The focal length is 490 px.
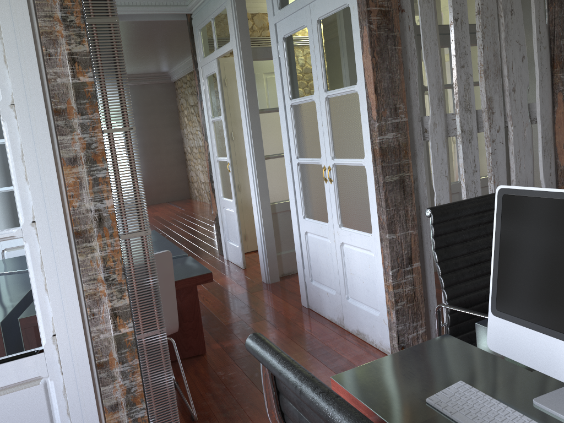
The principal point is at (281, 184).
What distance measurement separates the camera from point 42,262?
176cm

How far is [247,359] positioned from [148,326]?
53.2 inches

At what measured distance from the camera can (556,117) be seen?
2.80m

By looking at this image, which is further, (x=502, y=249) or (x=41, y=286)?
(x=41, y=286)

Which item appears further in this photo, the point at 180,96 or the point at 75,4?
the point at 180,96

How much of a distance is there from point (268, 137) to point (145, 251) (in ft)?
9.28

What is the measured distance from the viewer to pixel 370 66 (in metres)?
2.20

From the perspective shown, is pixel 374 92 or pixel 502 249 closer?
pixel 502 249

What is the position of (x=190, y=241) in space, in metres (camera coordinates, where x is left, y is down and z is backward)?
(1.28, 0.80, -6.84)

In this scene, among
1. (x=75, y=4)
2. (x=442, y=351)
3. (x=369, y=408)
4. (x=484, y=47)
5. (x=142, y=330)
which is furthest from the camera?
(x=484, y=47)

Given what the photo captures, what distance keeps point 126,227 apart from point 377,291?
1678 millimetres

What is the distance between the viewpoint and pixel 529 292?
114 centimetres

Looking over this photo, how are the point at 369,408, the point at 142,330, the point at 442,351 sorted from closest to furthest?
the point at 369,408, the point at 442,351, the point at 142,330

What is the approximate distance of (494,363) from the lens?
1.31 m

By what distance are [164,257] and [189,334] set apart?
43.8 inches

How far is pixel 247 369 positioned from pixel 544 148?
7.12 ft

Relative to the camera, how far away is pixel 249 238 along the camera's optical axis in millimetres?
5788

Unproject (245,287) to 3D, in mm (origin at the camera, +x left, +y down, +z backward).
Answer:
(339, 960, -4520)

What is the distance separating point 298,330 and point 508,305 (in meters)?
2.40

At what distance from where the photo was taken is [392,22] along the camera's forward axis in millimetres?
2222

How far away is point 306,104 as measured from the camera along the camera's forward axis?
338 cm

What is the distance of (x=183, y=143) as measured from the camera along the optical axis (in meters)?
11.6

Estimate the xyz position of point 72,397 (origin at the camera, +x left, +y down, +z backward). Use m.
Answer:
(0.78, 0.80, -1.82)
